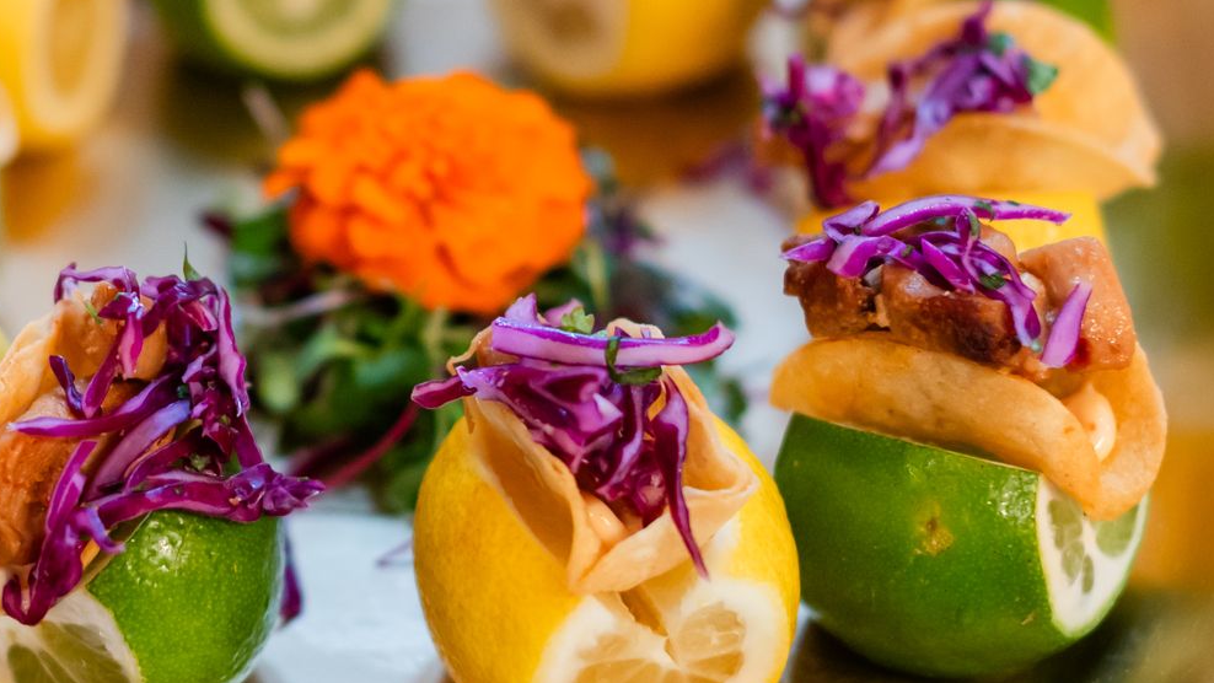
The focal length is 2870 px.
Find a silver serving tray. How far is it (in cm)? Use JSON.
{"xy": [358, 661], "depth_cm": 47.5}
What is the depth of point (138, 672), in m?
0.440
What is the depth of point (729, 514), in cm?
42.8
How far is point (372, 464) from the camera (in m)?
0.517
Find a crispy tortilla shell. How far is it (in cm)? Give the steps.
Position in the image: (987, 412)
Edge pixels: (780, 366), (1163, 452)
Size in pixels = √((1163 − 780)² + (452 − 366)²) = 393 px
True size ≈ 6.1 cm
Depth = focal length × true size ÷ size in pixels = 2870 × 6.1 ÷ 393 = 44.5 cm
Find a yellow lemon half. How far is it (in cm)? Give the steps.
Position in the image: (605, 640)
Edge pixels: (418, 580), (785, 661)
Size in pixels = √((785 − 418)² + (661 − 580)²) = 376 px
True size ≈ 5.7 cm
Depth = focal length × true size ÷ size in pixels = 2870 × 5.7 ÷ 376 = 43.5 cm
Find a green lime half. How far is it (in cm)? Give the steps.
Position in the image: (944, 553)
Edge pixels: (780, 498), (1110, 606)
Size in pixels = √((1110 − 780)² + (606 − 498)²) = 347 px
True size ≈ 5.4 cm
Depth = focal length × true size ÷ size in pixels = 2870 × 5.4 ÷ 347 = 44.7 cm
